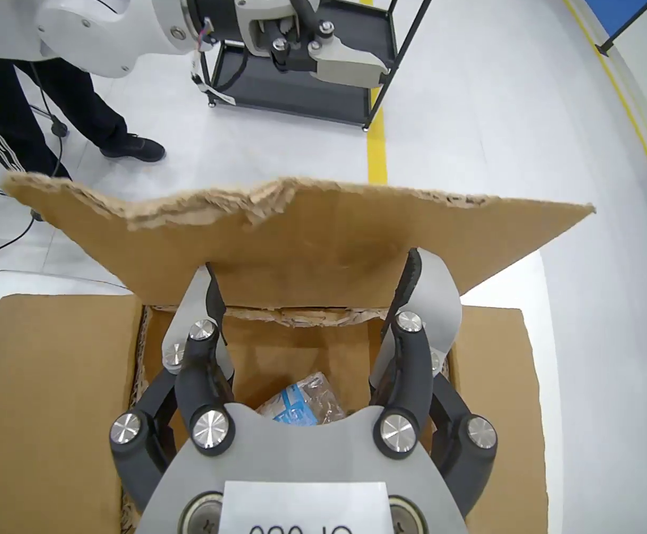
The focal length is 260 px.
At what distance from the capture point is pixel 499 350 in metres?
0.224

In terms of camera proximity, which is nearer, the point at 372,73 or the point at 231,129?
the point at 372,73

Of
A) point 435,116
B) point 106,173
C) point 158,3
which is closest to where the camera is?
point 158,3

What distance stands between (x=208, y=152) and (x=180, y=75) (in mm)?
471

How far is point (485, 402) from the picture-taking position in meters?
0.204

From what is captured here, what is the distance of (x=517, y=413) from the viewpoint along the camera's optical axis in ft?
0.705

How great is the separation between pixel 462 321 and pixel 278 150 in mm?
1175

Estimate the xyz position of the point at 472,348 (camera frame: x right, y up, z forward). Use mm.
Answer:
(119, -68, 211)

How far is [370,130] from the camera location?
50.59 inches

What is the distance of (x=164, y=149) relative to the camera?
1.046 m

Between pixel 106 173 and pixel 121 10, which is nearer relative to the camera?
pixel 121 10

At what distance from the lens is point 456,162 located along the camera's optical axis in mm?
1329

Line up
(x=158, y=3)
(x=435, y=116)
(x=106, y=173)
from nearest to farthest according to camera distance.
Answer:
1. (x=158, y=3)
2. (x=106, y=173)
3. (x=435, y=116)

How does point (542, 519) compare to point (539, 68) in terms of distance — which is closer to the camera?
point (542, 519)

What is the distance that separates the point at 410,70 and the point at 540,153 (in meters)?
0.915

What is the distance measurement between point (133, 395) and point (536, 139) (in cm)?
211.9

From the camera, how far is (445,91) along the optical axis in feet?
4.718

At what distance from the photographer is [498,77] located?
61.66 inches

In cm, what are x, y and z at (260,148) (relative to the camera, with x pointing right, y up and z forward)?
(-31.6, 54.4, 115.9)

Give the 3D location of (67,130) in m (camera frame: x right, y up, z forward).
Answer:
(-1.169, 0.618, 1.025)

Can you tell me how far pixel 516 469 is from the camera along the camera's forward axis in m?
0.201

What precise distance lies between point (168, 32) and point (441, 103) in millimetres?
1639

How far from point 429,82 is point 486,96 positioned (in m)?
0.391
